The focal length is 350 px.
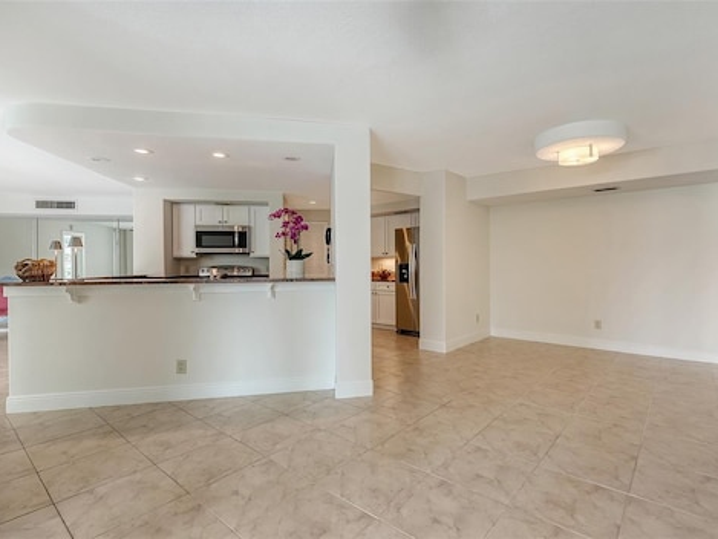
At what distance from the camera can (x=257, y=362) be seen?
341 cm

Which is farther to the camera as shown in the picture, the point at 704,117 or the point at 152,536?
the point at 704,117

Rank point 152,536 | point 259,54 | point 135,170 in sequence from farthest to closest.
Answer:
point 135,170 > point 259,54 > point 152,536

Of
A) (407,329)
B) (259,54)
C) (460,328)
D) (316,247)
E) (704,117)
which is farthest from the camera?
(316,247)

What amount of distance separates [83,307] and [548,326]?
561 centimetres

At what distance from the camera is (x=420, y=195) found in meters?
4.93

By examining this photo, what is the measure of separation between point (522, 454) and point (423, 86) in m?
2.56

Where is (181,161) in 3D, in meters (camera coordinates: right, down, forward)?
(-1.80, -1.11, 3.80)

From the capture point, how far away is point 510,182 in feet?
15.4

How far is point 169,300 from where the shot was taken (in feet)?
11.0

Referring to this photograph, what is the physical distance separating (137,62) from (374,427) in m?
2.89

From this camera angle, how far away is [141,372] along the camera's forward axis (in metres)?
3.31

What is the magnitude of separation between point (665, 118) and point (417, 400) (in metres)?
3.31

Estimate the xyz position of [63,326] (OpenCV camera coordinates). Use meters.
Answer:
(-2.50, 0.49, 3.24)

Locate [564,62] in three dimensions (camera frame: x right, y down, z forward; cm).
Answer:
(131, -131, 211)

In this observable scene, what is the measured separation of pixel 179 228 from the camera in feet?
18.7

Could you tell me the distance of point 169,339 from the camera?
3.33 metres

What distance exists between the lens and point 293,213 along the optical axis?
11.5 ft

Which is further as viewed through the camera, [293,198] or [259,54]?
[293,198]

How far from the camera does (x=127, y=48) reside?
2173mm

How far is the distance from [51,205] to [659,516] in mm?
8793

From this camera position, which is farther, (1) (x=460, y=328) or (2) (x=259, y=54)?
(1) (x=460, y=328)

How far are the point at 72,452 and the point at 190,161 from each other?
2665 millimetres
